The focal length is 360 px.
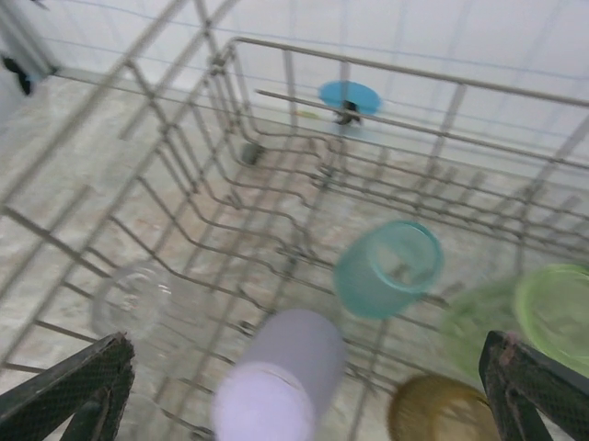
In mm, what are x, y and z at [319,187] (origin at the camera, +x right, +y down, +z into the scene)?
(28, -43, 467)

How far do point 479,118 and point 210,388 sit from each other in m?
0.450

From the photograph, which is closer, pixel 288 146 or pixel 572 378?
pixel 572 378

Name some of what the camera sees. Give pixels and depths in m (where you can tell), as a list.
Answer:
- lime cup [557, 308]: 0.199 m
- teal cup [388, 268]: 0.255 m
- lavender cup [276, 381]: 0.201 m
- clear cup [133, 299]
- amber cup [437, 409]: 0.225 m

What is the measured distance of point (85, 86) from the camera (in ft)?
1.990

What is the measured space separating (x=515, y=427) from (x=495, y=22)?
0.402m

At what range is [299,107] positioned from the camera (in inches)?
21.67

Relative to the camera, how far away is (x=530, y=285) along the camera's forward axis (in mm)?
207

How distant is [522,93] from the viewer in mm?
316

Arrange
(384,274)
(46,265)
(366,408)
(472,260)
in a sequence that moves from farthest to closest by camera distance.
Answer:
(46,265) > (472,260) > (366,408) > (384,274)

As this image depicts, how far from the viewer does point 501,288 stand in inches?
9.59

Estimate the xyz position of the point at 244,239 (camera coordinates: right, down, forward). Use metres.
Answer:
(-0.065, 0.022, 0.438)

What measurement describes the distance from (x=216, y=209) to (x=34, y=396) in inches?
15.96

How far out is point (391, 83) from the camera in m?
0.461

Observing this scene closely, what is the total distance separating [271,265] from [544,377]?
1.177 ft

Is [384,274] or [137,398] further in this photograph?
[137,398]

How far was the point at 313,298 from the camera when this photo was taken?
15.57 inches

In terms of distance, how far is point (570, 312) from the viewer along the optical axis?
19.8 centimetres
